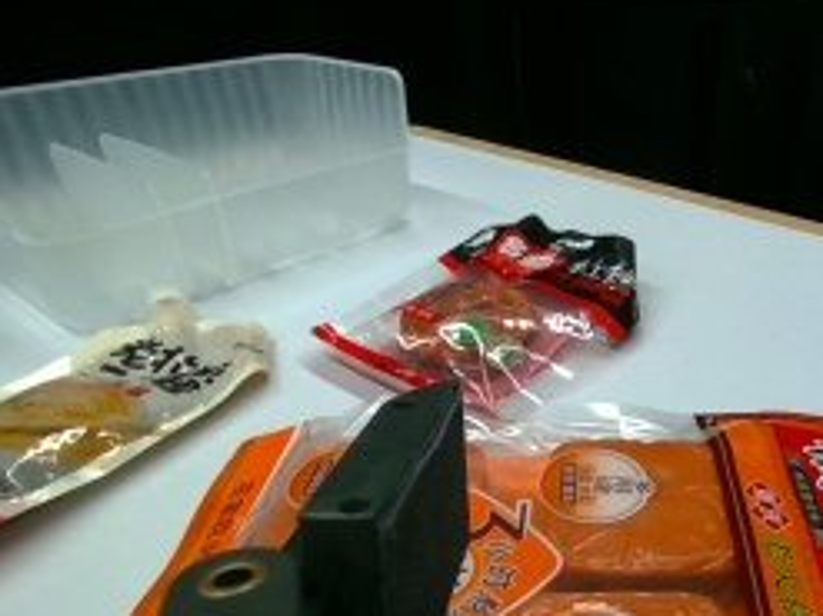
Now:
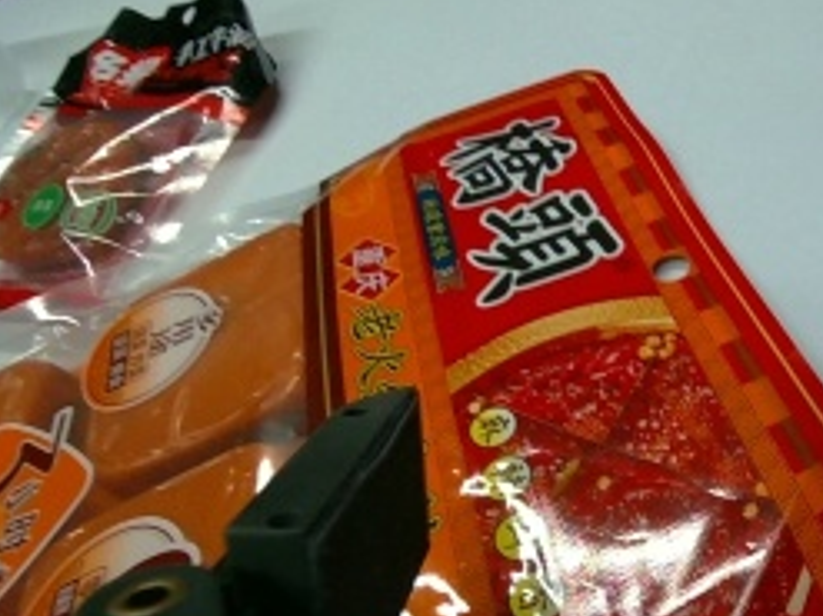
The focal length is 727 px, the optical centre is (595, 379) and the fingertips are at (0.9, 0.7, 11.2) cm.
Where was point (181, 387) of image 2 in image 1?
[627, 527]
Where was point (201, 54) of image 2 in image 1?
[592, 275]
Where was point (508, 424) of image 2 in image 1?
out of view
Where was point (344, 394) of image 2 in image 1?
[767, 591]
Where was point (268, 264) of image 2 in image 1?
[687, 466]
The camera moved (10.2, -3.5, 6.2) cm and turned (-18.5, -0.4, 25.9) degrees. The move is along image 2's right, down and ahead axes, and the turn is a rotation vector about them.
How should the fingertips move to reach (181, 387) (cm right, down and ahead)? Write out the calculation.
Same point in image 1: (627, 527)
Lens distortion: small
With the camera's turn undone = (627, 527) rotated by (18.5, 0.4, -25.9) degrees = (640, 268)
Disparity in x = 640 - 181 = 459 px
Pixels from centre = 640 - 595 = 45 px
Depth = (focal length * move right - pixels from centre * move ahead) / disparity = (727 * 10.2 - 45 * 6.2) / 459 = (7415.4 - 279) / 459 = 7136.4 / 459 = 15.5 cm
Right of the camera = (x - centre x) * depth / focal length = (181 - 595) * 15.5 / 727 = -8.8 cm
Down from the camera = (y - centre y) * depth / focal length = (387 - 379) * 15.5 / 727 = 0.2 cm
From the fingertips = (right, down, depth) - fingertips = (-8.8, 0.2, 15.5) - (0.9, 0.7, 11.2) = (-9.7, -0.5, 4.3) cm
Would the fingertips close on that exact spot? no
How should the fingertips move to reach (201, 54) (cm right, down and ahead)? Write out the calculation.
Same point in image 1: (592, 275)
Lens distortion: small
With the camera's turn undone = (592, 275) rotated by (18.5, 0.4, -25.9) degrees = (491, 36)
Disparity in x = 491 - 201 = 290 px
Pixels from centre = 491 - 595 = -104 px
Depth = (focal length * move right - pixels from centre * move ahead) / disparity = (727 * 10.2 - (-104) * 6.2) / 290 = (7415.4 - (-644.8)) / 290 = 8060.2 / 290 = 27.8 cm
Right of the camera ~ -15.2 cm
Down from the camera ~ -12.6 cm
From the fingertips = (right, down, depth) - fingertips = (-15.2, -12.6, 27.8) - (0.9, 0.7, 11.2) = (-16.1, -13.3, 16.6) cm
Would the fingertips close on that exact spot? no
